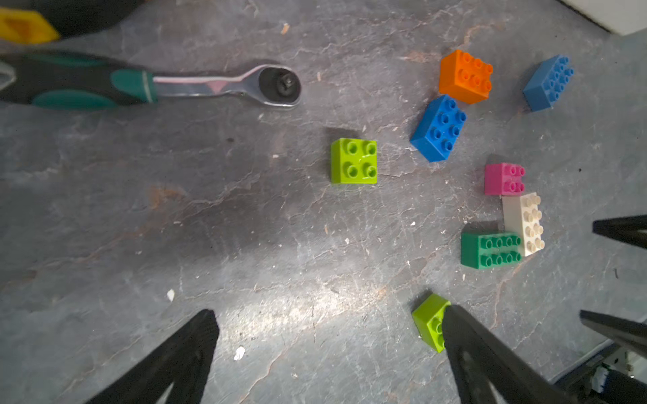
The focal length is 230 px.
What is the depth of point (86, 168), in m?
0.13
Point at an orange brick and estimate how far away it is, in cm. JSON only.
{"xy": [466, 85], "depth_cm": 21.7}
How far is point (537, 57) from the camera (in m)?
0.29
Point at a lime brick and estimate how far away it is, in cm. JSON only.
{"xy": [353, 153], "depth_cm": 16.4}
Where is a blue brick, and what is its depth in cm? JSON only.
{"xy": [436, 133], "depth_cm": 20.2}
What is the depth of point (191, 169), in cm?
14.7
